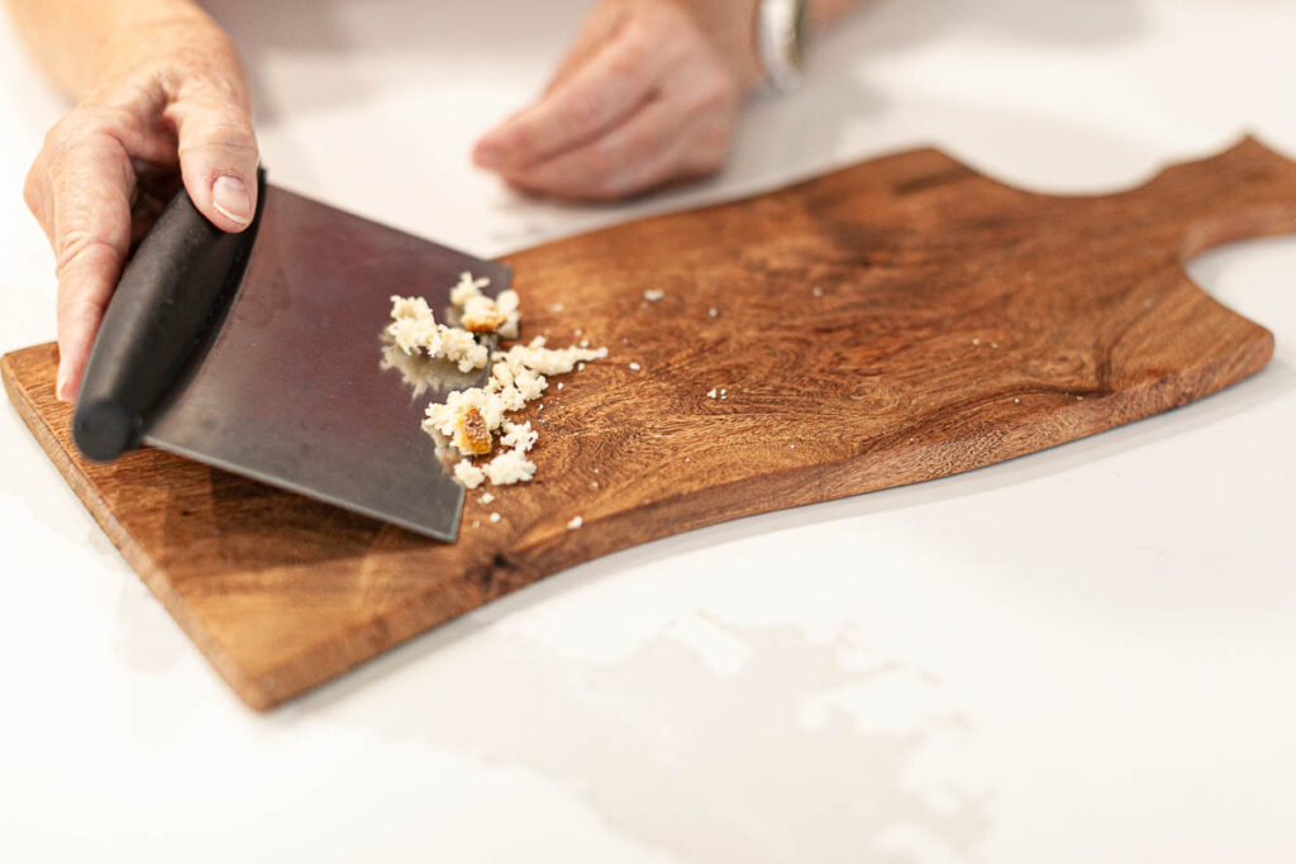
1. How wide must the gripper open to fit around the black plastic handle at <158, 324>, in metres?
~0.029 m
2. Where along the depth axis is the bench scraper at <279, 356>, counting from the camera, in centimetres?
~50.0 cm
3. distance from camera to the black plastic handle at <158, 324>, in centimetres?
~47.2 cm
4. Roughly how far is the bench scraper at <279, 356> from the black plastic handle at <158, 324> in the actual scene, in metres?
~0.041 m
